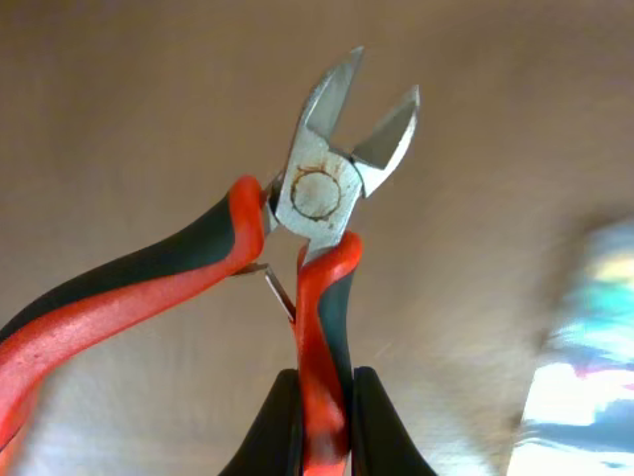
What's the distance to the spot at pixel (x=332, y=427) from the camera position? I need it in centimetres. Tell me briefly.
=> Close to 7.9 cm.
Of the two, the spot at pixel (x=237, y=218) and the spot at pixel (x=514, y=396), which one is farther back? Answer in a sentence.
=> The spot at pixel (x=514, y=396) lies farther out.
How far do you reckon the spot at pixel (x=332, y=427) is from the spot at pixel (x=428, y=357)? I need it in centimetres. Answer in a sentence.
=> I get 15.0 cm.
